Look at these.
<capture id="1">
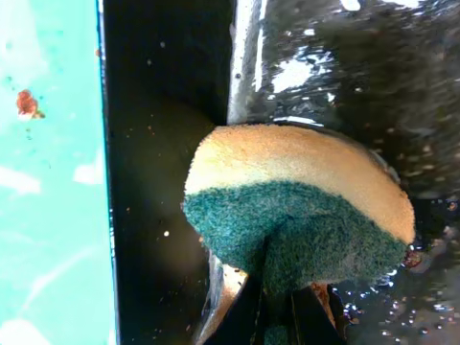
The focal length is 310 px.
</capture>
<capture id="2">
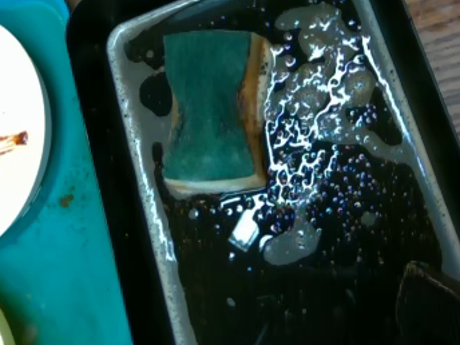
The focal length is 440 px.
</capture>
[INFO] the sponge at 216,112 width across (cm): 5.5
